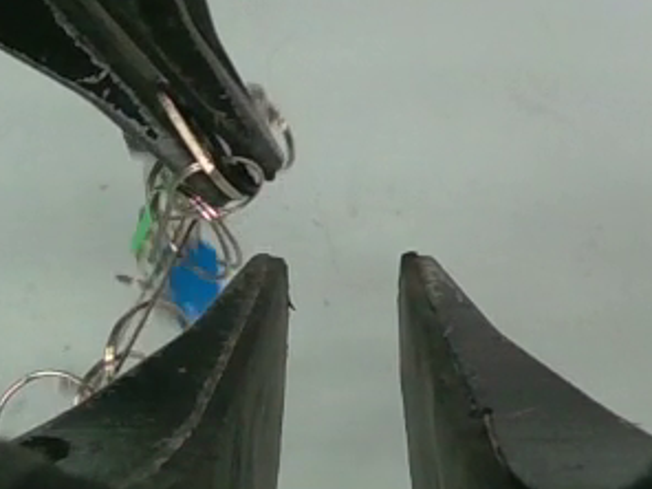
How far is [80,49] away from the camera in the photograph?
14.8 centimetres

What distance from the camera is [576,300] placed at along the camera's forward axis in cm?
55.1

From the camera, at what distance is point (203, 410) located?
0.086m

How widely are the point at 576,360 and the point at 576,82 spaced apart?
21.9 centimetres

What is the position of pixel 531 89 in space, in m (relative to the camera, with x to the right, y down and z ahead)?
(0.140, -0.106, 0.635)

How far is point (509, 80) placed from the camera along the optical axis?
2.069ft

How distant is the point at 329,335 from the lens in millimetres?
488

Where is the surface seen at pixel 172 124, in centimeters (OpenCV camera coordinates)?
(-2.6, -2.1, 16.2)

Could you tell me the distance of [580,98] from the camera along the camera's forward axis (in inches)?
25.39

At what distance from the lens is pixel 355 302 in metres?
0.504

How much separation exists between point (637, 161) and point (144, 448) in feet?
1.973

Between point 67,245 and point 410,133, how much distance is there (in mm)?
221

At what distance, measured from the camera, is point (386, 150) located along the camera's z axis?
0.565 metres

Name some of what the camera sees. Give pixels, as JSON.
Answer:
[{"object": "keys", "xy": [190, 269]}]

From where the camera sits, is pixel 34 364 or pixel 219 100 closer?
pixel 219 100

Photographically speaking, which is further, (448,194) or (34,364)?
(448,194)

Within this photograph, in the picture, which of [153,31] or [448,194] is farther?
[448,194]
